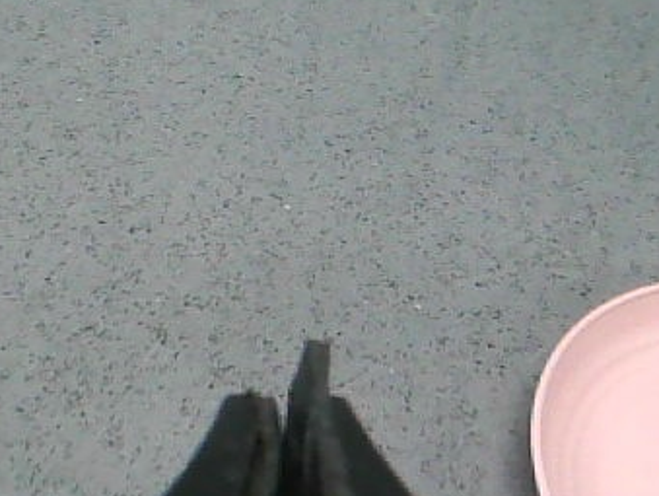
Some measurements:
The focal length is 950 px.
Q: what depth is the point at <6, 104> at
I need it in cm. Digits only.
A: 46.5
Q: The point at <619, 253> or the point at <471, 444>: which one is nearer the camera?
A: point at <471, 444>
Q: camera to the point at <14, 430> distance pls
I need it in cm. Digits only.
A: 33.0
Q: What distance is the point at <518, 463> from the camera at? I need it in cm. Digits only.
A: 34.2
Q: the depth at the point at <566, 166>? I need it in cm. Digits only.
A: 47.5
